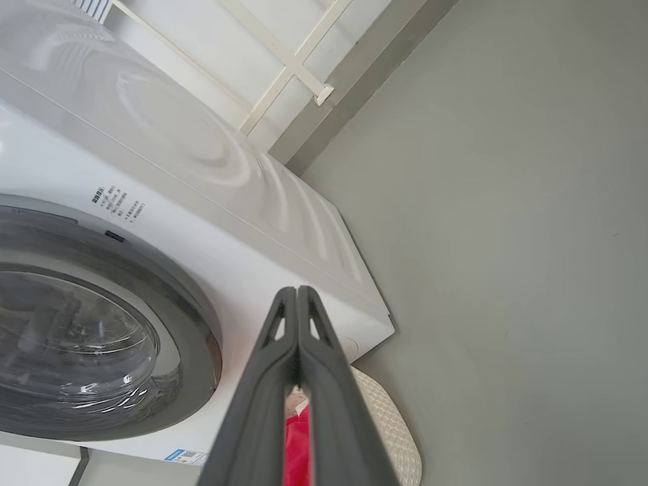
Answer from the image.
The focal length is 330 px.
estimated 3D distance, pixel (346, 292) to pixel (460, 256) (mm): 226
closer to viewer pixel (318, 121) vs pixel (414, 329): pixel (414, 329)
lens-to-pixel (145, 183) distance (mm): 357
pixel (145, 183) distance from pixel (318, 121) (mm): 978
Distance (pixel (414, 329), pixel (13, 318)) (mm): 657
